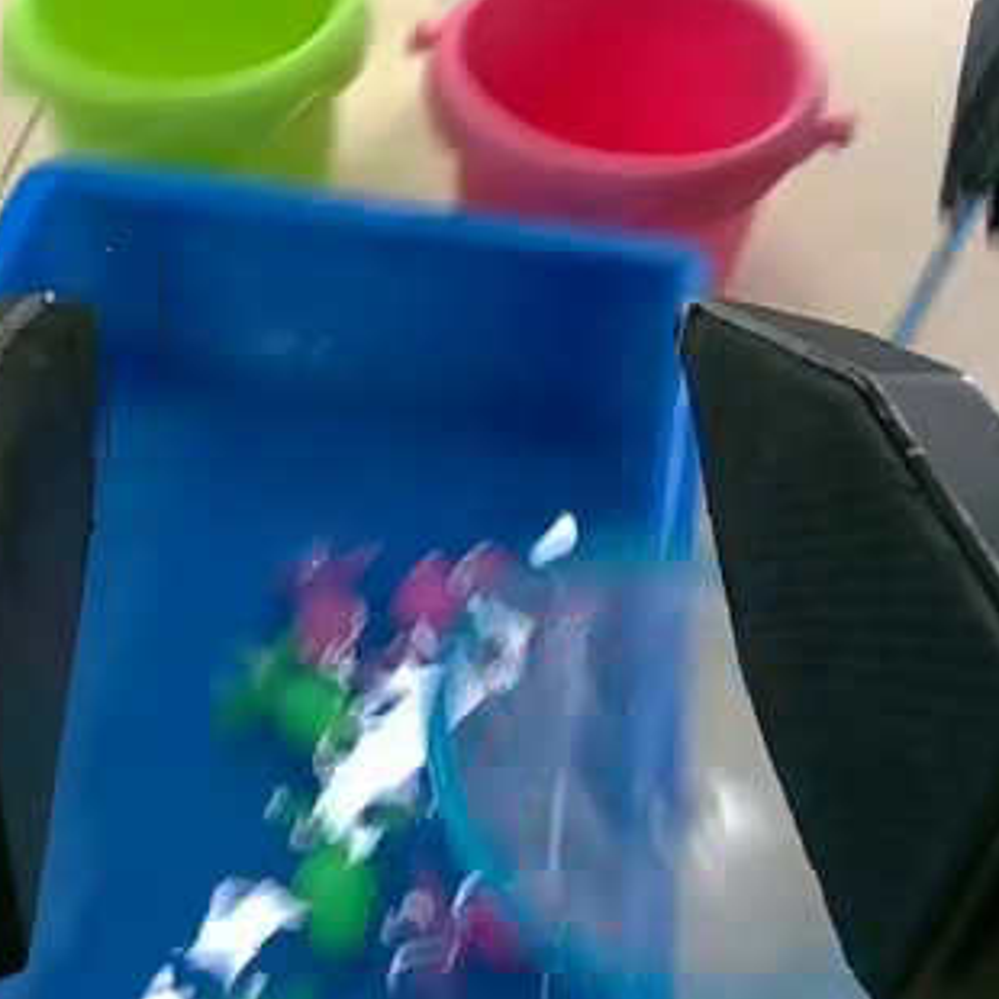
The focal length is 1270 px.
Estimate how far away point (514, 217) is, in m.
0.36
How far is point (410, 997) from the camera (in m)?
0.27
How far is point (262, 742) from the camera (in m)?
0.32
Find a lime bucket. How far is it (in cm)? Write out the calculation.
Location: (243, 1)
Endpoints: (8, 11), (363, 54)
Apparent size = sqrt((363 - 8)^2 + (54 - 11)^2) = 358 px
True size: about 11.2 cm
Depth = focal length * true size / apparent size = 1270 * 11.2 / 358 = 39.7 cm
